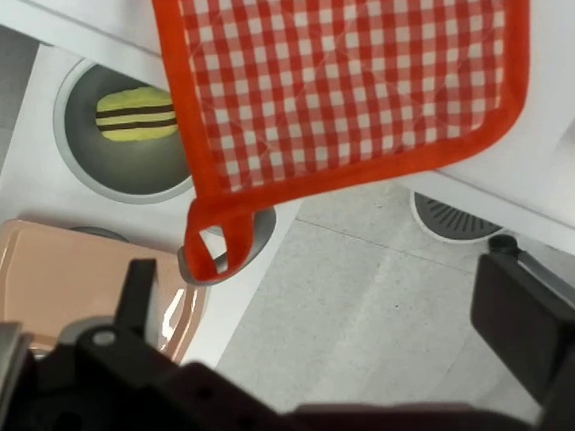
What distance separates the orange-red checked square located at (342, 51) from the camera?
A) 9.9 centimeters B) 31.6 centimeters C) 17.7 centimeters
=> C
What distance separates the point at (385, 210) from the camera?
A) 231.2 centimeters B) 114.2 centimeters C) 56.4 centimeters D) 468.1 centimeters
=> B
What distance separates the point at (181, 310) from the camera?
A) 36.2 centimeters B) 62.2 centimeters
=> B
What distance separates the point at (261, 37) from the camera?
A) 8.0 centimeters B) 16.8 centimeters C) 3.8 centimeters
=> B
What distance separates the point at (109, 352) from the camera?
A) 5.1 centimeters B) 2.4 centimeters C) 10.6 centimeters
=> C
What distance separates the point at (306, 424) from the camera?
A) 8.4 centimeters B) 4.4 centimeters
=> A
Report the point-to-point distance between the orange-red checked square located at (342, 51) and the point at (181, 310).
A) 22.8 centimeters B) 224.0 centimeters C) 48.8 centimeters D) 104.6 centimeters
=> C
